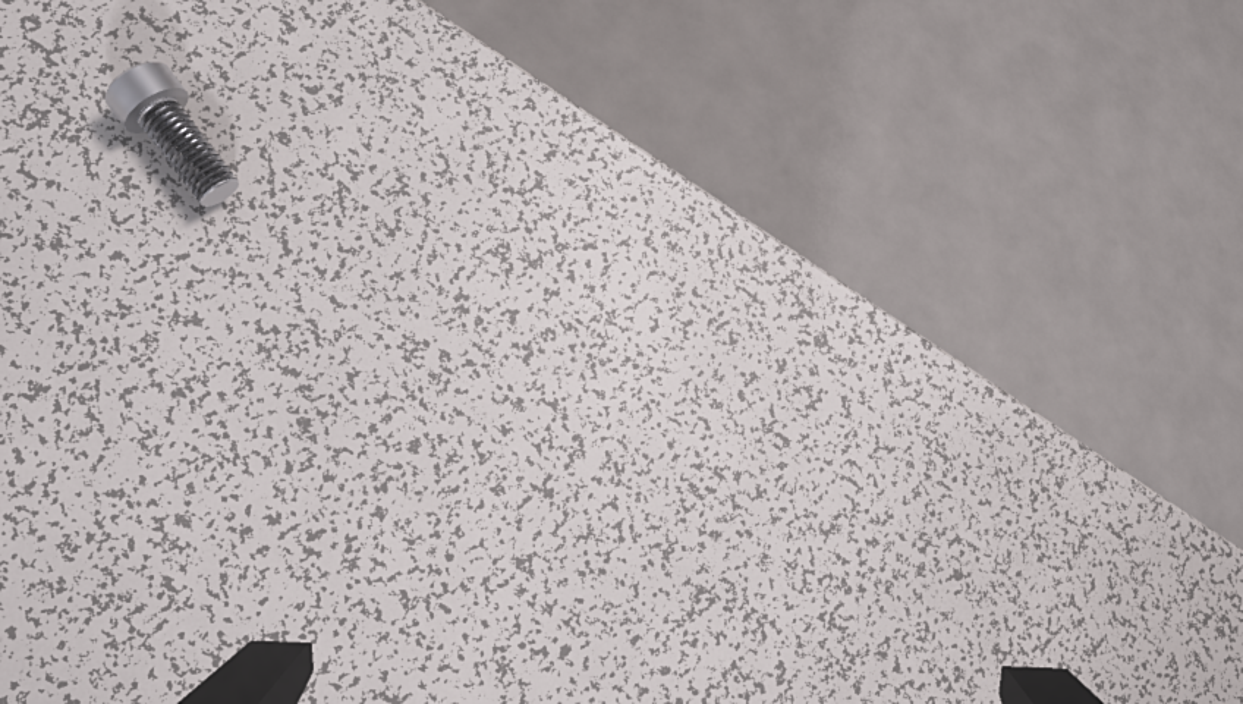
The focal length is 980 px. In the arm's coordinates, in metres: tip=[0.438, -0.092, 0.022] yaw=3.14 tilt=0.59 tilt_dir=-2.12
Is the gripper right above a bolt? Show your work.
Bolt: at (170, 128)
Spot straight below the gripper: (482, 623)
Offset right in the picture: about -0.076 m
Offset up in the picture: about 0.103 m
Picture right, in the arm's axes = (cos(yaw), sin(yaw)) = (cos(3.14), sin(3.14)) = (-1.000, 0.002)
Picture up, in the arm's axes = (-sin(yaw), cos(yaw)) = (-0.002, -1.000)
Move = offset right * picture right + offset up * picture up = -0.076 * (-1.000, 0.002) + 0.103 * (-0.002, -1.000) = (0.076, -0.103) m
Goal = tip + move = (0.438, -0.092) + (0.076, -0.103) = (0.514, -0.195) m
Distance to move = sqrt(0.076^2 + (-0.103)^2) = 0.128 m
Lined up (within 0.02 m)? 0.128 >= 0.02, so no
